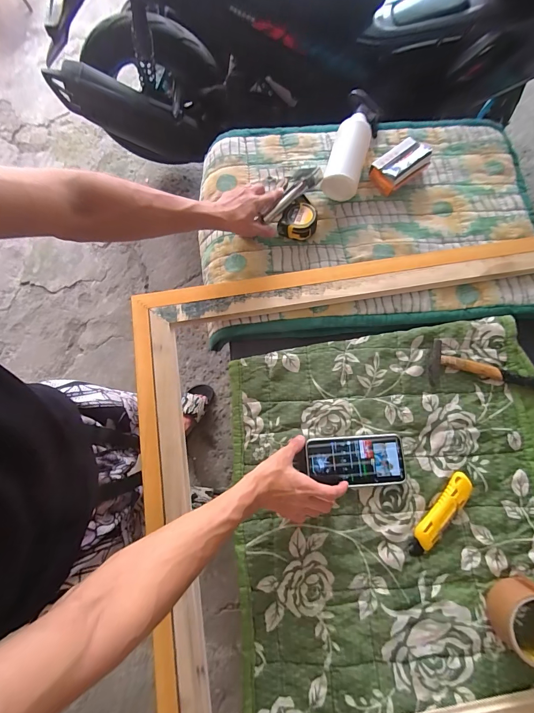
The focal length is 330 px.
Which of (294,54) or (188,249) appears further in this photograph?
(188,249)

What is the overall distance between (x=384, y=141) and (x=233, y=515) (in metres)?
0.776

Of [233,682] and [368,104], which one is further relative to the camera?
[233,682]

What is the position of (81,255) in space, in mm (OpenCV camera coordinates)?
(-860, -472, 1494)

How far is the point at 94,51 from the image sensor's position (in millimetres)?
1074

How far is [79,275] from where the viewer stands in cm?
149.1

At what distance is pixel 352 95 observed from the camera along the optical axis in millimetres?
635

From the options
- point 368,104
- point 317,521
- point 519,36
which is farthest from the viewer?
point 519,36

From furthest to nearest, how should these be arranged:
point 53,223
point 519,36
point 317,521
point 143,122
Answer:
point 143,122, point 519,36, point 317,521, point 53,223

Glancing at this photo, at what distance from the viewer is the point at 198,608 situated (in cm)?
51.1

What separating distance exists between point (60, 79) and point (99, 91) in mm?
108

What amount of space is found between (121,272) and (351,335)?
4.188 ft

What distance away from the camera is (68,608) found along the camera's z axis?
28.7 centimetres

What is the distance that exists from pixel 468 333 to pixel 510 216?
27.6cm

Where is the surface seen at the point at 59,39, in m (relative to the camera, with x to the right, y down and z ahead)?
(-0.664, -1.014, 1.001)

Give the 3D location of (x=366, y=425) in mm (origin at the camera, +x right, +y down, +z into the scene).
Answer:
(171, 116, 562)

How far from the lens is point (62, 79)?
946 millimetres

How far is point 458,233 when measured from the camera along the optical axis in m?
0.636

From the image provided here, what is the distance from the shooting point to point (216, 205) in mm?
516

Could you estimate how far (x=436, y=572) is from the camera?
0.516 meters

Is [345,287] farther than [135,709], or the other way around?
[135,709]

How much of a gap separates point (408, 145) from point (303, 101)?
64.7 cm

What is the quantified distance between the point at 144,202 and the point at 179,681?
650mm
